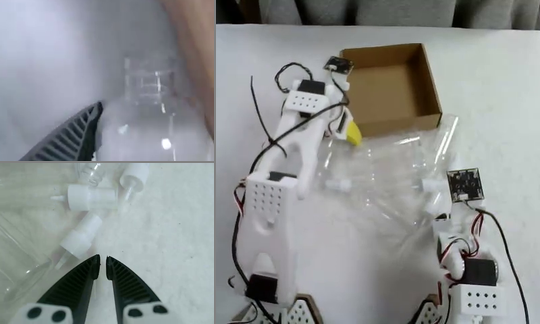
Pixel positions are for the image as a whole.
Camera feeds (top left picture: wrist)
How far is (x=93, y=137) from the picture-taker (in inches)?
4.44

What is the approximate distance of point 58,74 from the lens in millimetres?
127

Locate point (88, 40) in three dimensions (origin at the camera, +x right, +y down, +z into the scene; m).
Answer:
(-0.008, -0.018, 0.121)

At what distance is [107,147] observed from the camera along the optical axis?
0.111 meters

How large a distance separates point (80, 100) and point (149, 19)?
0.051m

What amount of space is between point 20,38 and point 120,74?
49mm

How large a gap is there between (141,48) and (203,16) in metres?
0.049

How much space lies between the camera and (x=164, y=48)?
12.0 centimetres

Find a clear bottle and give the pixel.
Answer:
(153, 104)

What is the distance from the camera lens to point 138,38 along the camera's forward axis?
0.120m

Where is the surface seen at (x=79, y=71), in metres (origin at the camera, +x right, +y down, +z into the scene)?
(-0.013, -0.004, 0.126)

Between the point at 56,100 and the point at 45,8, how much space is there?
4.4 centimetres

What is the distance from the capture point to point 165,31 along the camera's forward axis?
4.68 inches

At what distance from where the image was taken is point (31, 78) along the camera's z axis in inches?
5.11

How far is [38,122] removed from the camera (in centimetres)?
13.7
